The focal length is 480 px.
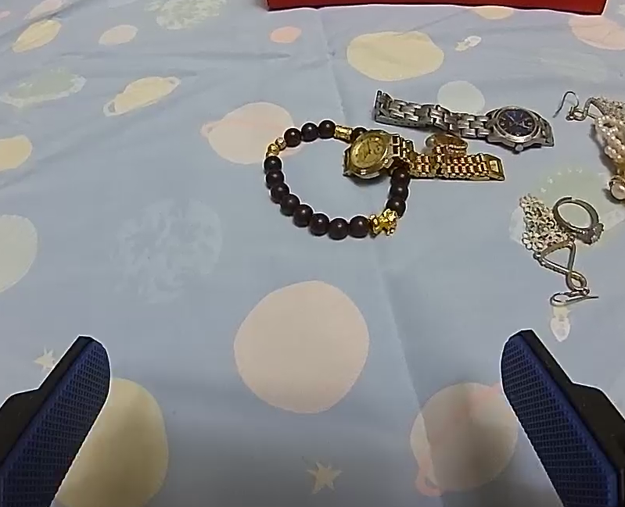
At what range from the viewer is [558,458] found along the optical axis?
0.271ft

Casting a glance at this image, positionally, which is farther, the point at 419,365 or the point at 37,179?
the point at 37,179

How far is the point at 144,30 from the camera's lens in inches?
11.59

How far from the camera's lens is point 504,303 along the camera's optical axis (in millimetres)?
166

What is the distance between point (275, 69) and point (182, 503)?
0.22 m

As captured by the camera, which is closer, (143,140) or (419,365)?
(419,365)

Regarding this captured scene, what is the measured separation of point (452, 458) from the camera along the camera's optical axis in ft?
0.46

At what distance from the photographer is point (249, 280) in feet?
0.60

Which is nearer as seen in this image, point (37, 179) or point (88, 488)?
point (88, 488)

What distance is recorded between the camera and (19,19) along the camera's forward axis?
34.3 centimetres

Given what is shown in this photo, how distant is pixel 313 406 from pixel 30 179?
186mm

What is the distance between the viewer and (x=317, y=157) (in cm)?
21.3

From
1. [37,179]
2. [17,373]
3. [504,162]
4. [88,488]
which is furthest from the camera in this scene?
[37,179]

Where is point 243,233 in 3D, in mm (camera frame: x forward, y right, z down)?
(194, -28, -8)

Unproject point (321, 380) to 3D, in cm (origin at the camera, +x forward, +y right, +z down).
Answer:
(15.8, 0.3, 4.2)

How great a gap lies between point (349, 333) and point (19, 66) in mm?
309

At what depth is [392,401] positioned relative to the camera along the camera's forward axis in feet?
0.50

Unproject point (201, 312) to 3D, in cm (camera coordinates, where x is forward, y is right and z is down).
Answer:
(17.5, -4.1, 2.2)

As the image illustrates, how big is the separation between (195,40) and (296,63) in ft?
0.25

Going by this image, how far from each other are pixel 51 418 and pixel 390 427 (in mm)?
102

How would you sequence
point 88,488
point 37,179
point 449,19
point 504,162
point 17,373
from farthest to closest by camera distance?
point 449,19
point 37,179
point 504,162
point 17,373
point 88,488

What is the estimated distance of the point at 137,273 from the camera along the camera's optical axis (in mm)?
187

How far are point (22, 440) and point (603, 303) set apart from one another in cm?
18.5
